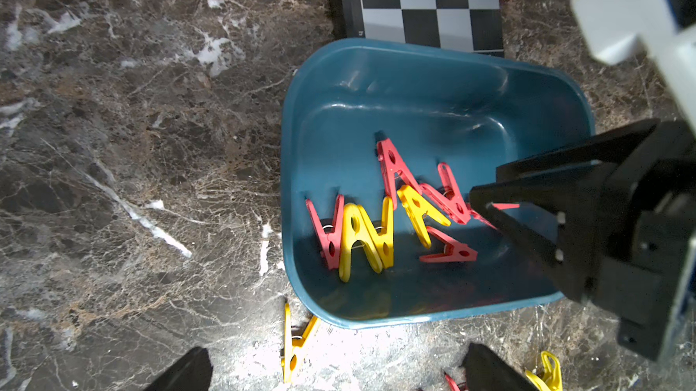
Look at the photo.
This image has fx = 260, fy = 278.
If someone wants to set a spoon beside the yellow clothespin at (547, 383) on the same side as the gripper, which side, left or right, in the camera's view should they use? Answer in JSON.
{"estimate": "left"}
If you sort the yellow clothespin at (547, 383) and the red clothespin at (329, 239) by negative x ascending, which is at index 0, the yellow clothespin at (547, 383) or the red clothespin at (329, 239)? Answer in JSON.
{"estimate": "the yellow clothespin"}
